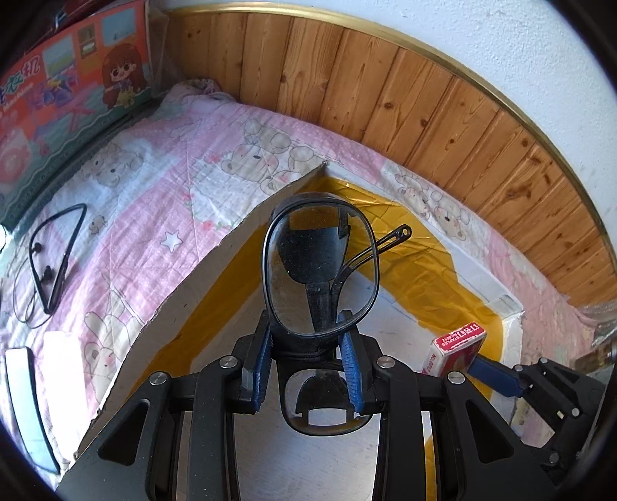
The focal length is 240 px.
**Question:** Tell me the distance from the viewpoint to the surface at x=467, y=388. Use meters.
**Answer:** approx. 0.056 m

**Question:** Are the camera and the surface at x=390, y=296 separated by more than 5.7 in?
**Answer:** yes

